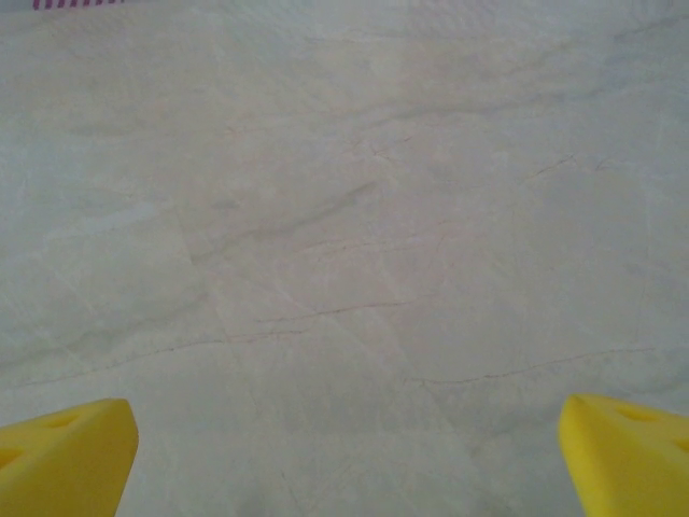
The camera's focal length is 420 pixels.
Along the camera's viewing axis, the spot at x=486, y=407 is 14.5 centimeters out.
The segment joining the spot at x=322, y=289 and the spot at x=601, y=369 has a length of 10.8 centimeters.
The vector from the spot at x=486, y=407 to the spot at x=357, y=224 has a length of 9.5 centimeters.
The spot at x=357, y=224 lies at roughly 19.8 centimeters from the camera.
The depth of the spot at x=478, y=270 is 17.8 centimeters.
